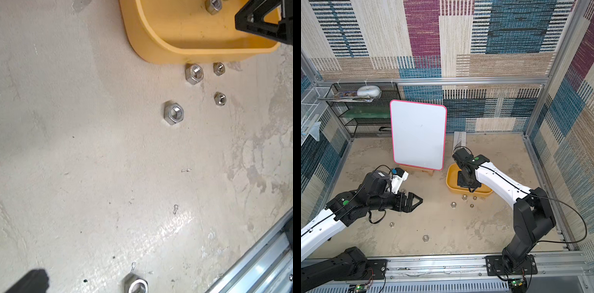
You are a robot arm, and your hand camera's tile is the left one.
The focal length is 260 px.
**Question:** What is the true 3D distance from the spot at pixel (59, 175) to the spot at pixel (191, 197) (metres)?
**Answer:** about 0.163 metres

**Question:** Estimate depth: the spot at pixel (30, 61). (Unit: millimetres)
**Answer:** about 278 millimetres

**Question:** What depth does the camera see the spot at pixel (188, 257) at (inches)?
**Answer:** about 12.8 inches

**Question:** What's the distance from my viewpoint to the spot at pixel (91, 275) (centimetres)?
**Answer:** about 27.8 centimetres

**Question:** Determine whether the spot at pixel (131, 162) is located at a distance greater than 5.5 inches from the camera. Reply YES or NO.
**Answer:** YES

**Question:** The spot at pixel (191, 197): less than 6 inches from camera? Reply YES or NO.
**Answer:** NO

